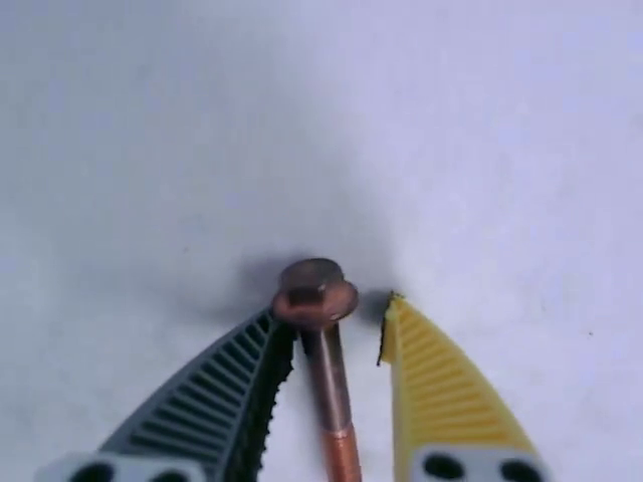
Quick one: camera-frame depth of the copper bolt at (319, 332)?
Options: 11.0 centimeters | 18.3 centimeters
11.0 centimeters
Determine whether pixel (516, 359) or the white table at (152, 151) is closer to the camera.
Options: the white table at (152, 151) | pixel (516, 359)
the white table at (152, 151)
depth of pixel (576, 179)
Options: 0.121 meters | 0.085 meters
0.121 meters
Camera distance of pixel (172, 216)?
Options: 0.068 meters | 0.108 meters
0.108 meters
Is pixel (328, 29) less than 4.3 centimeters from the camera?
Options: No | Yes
No
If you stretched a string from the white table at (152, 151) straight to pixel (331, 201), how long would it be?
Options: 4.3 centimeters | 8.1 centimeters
4.3 centimeters
